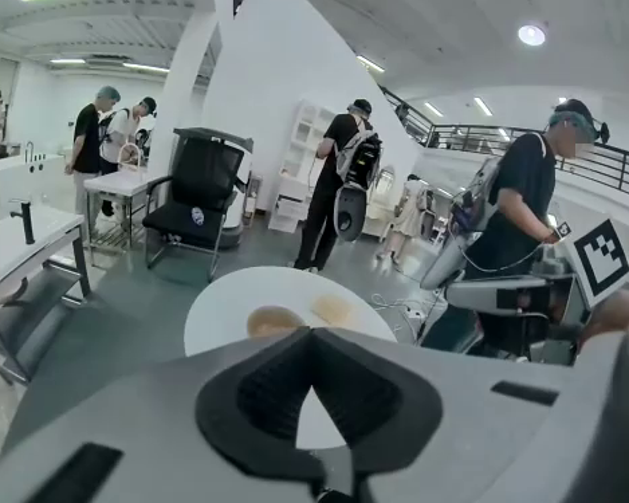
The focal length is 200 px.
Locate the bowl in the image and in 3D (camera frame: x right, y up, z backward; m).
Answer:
[274, 322], at (-0.082, -0.148, -0.406)

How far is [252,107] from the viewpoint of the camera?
2.382 metres

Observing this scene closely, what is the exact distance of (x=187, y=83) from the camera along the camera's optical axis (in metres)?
1.394

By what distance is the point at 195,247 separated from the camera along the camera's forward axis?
168.5 centimetres

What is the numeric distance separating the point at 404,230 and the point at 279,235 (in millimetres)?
1906

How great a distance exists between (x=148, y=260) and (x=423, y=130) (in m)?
7.580

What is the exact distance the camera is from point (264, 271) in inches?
23.51

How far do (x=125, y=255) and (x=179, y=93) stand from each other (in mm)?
1596

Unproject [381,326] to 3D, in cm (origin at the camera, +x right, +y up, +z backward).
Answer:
(18.6, -21.2, -53.9)

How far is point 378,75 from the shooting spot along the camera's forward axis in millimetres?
5680

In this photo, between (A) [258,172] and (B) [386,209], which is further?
(B) [386,209]

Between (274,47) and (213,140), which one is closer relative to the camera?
(213,140)

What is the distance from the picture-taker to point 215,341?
0.341m

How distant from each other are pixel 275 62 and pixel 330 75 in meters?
0.890

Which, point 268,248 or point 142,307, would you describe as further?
point 268,248

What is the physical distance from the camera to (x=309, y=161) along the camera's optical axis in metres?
2.897

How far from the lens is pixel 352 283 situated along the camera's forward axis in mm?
2215

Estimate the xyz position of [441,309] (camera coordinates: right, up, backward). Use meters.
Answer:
(1.560, -0.735, -2.237)
